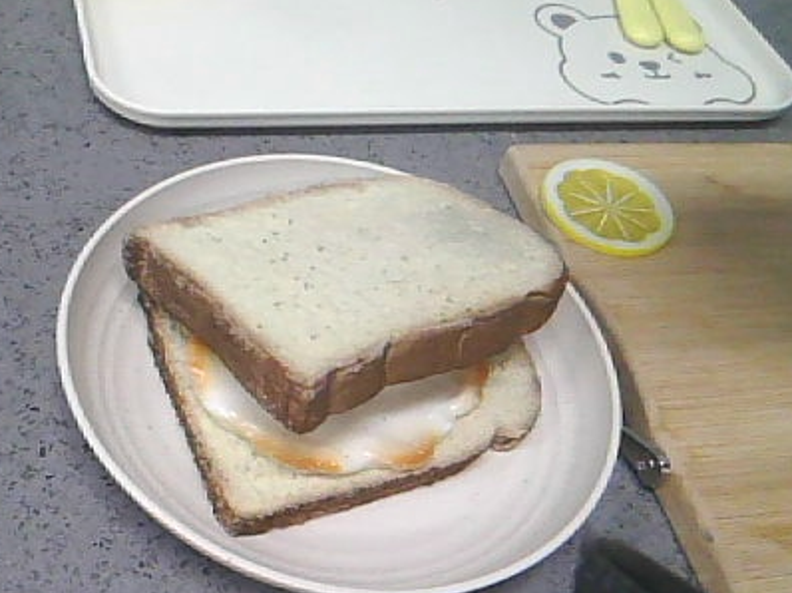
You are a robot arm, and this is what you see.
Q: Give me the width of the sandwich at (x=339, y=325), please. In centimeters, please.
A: Around 14.7 cm across.
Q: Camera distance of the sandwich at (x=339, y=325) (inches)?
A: 12.2 in or so.
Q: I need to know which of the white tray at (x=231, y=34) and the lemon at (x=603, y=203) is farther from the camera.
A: The white tray.
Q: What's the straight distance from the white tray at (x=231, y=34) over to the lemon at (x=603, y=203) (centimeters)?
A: Roughly 20.1 cm in a straight line.
